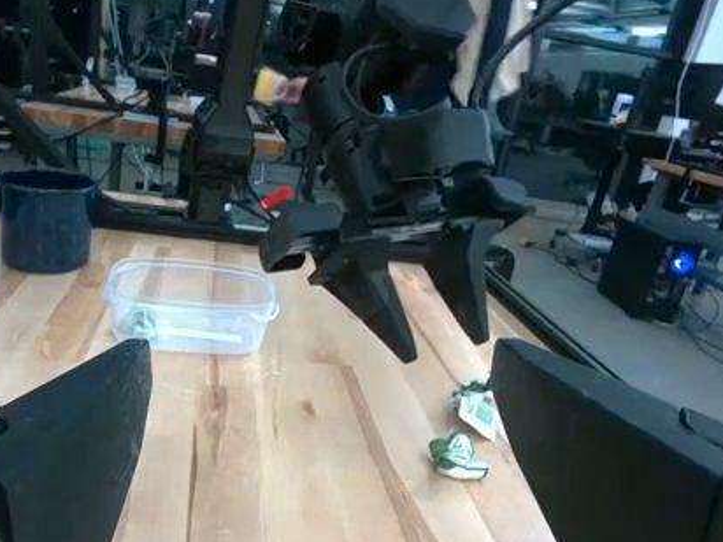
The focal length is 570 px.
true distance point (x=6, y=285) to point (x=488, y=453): 0.44 metres
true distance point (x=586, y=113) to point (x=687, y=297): 1.61 metres
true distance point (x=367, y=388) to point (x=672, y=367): 2.77 metres
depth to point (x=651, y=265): 3.25 metres
